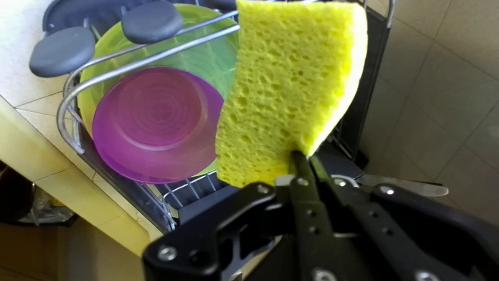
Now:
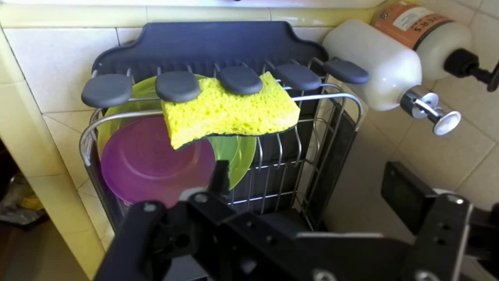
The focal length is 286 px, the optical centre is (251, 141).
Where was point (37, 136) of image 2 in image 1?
[21, 135]
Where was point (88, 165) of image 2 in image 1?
[81, 153]
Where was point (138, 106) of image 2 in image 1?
[115, 63]
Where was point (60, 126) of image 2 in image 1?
[42, 117]
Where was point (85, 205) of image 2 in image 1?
[107, 192]
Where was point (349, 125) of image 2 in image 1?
[378, 22]
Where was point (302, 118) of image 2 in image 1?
hidden
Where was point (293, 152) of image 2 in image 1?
hidden
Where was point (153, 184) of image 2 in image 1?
[166, 153]
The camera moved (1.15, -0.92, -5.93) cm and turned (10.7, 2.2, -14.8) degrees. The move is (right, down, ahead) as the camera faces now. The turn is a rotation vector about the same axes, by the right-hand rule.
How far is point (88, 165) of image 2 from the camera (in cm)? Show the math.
In image 1: (81, 153)
Lens distortion: small
With the camera's turn undone = (81, 153) rotated by (-10.7, -2.2, 14.8) degrees = (60, 160)
Parallax in x = 60 - 88 = -28 px
Pixels from centre = 60 - 251 = -191 px
Depth = (focal length × move right - pixels from centre × move ahead) / parallax = (286 × 1.15 - (-191) × (-5.93)) / (-28) = (328.9 - 1132.63) / (-28) = -803.73 / (-28) = 28.7 cm
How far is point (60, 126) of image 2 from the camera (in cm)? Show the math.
In image 1: (42, 117)
Lens distortion: small
With the camera's turn undone = (42, 117) rotated by (-10.7, -2.2, 14.8) degrees = (35, 115)
Parallax in x = 35 - 60 = -25 px
Pixels from centre = 35 - 251 = -216 px
Depth = (focal length × move right - pixels from centre × move ahead) / parallax = (286 × 1.15 - (-216) × (-5.93)) / (-25) = (328.9 - 1280.88) / (-25) = -951.98 / (-25) = 38.1 cm
